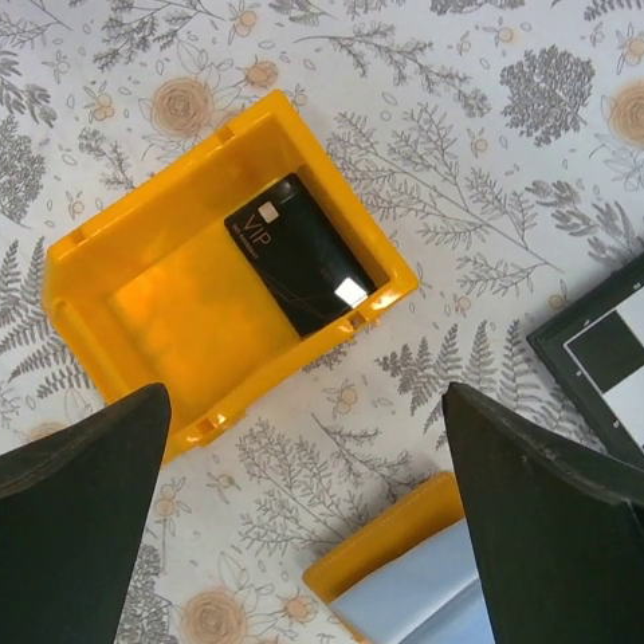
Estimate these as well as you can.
### Give the vector from the gripper fingertips to the black credit card in inches, in the camera frame with x right, y down, z forward.
(-0.4, -2.7, 6.7)

